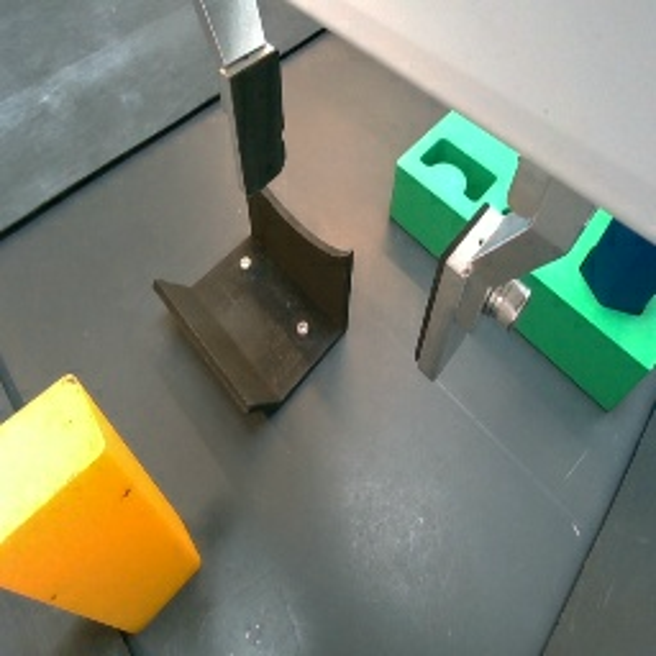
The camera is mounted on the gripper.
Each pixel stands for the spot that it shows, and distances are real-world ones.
A straight line from the spot at pixel [388, 203] to the spot at pixel [480, 524] would be 9.6 inches long.
The estimated distance from the spot at pixel [124, 280] to the spot at pixel [339, 93] is 12.0 inches.
In terms of distance to the camera, between the spot at pixel [480, 524] and the spot at pixel [152, 137] the larger belongs to the spot at pixel [152, 137].
In this image, the depth of the spot at pixel [124, 280] is roughly 14.4 inches.
In this image, the depth of the spot at pixel [339, 93] is roughly 19.5 inches.
